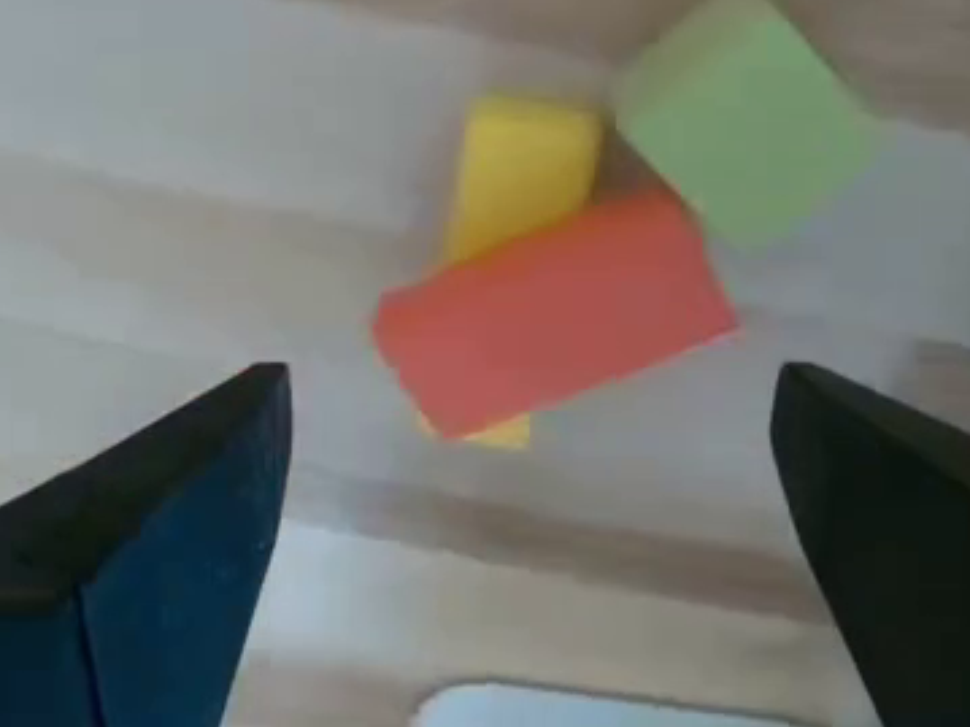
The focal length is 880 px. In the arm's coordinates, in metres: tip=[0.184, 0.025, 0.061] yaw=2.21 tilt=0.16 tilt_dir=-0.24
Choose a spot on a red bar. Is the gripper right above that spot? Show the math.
Red bar: at (557, 314)
Where the gripper would land: (549, 231)
Offset right in the image ≈ 0.002 m
Offset up in the image ≈ -0.014 m
Image right, in the arm's axes = (cos(yaw), sin(yaw)) = (cos(2.21), sin(2.21)) = (-0.597, 0.803)
Image up, in the arm's axes = (-sin(yaw), cos(yaw)) = (-0.803, -0.597)
Move = offset right × image right + offset up × image up = 0.002 × (-0.597, 0.803) + (-0.014) × (-0.803, -0.597) = (0.010, 0.010) m
Target = tip + move = (0.184, 0.025) + (0.010, 0.010) = (0.194, 0.035) m
Distance to move = √(0.010² + 0.010²) = 0.014 m
Lined up (within 0.02 m)? 0.014 < 0.02, so yes
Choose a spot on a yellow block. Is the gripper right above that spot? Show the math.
Yellow block: at (522, 177)
Where the gripper would land: (549, 231)
Offset right in the image ≈ -0.006 m
Offset up in the image ≈ 0.006 m
Image right, in the arm's axes = (cos(yaw), sin(yaw)) = (cos(2.21), sin(2.21)) = (-0.597, 0.803)
Image up, in the arm's axes = (-sin(yaw), cos(yaw)) = (-0.803, -0.597)
Move = offset right × image right + offset up × image up = -0.006 × (-0.597, 0.803) + 0.006 × (-0.803, -0.597) = (-0.001, -0.008) m
Target = tip + move = (0.184, 0.025) + (-0.001, -0.008) = (0.183, 0.017) m
Distance to move = √((-0.001)² + (-0.008)²) = 0.008 m
Lined up (within 0.02 m)? 0.008 < 0.02, so yes
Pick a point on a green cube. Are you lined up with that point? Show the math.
Green cube: at (747, 117)
Where the gripper would land: (549, 231)
Offset right in the image ≈ 0.031 m
Offset up in the image ≈ 0.023 m
Image right, in the arm's axes = (cos(yaw), sin(yaw)) = (cos(2.21), sin(2.21)) = (-0.597, 0.803)
Image up, in the arm's axes = (-sin(yaw), cos(yaw)) = (-0.803, -0.597)
Move = offset right × image right + offset up × image up = 0.031 × (-0.597, 0.803) + 0.023 × (-0.803, -0.597) = (-0.037, 0.011) m
Target = tip + move = (0.184, 0.025) + (-0.037, 0.011) = (0.147, 0.036) m
Distance to move = √((-0.037)² + 0.011²) = 0.039 m
Lined up (within 0.02 m)? 0.039 ≥ 0.02, so no
